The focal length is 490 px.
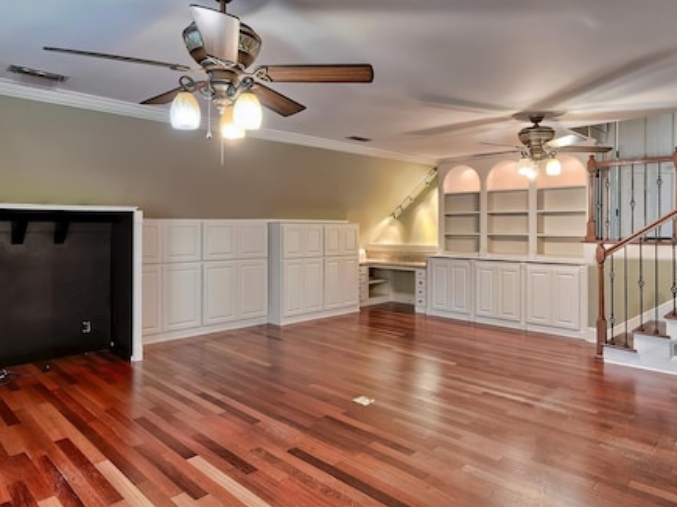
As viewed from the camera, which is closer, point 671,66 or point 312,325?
point 671,66

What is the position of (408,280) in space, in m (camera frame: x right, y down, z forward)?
(1.24, 0.46, 8.67)

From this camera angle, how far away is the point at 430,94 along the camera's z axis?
432 cm

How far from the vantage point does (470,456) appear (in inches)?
118

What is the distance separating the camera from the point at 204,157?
5433mm

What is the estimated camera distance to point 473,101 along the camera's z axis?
4.53 metres

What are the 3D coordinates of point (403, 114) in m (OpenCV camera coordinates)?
(0.69, -1.47, 5.04)

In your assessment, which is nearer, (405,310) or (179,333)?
(179,333)

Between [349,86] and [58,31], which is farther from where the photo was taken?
[349,86]

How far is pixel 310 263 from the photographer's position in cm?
695

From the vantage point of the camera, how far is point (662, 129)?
18.6 feet

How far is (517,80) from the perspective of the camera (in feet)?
12.7

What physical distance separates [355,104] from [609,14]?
2425 mm

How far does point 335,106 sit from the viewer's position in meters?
4.75

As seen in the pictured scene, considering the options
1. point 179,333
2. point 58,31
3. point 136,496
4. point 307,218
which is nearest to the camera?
point 136,496

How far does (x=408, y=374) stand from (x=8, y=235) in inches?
158

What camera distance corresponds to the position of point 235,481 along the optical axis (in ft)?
8.89

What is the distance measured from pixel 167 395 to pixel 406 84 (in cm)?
322

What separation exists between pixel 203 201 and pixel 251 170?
0.70 meters

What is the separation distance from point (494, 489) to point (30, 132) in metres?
4.60

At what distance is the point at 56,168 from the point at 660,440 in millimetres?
5365

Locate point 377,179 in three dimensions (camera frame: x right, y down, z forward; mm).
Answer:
(611, -1176, 7611)

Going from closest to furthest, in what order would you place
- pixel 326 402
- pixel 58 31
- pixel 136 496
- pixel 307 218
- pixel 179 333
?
pixel 136 496 < pixel 58 31 < pixel 326 402 < pixel 179 333 < pixel 307 218
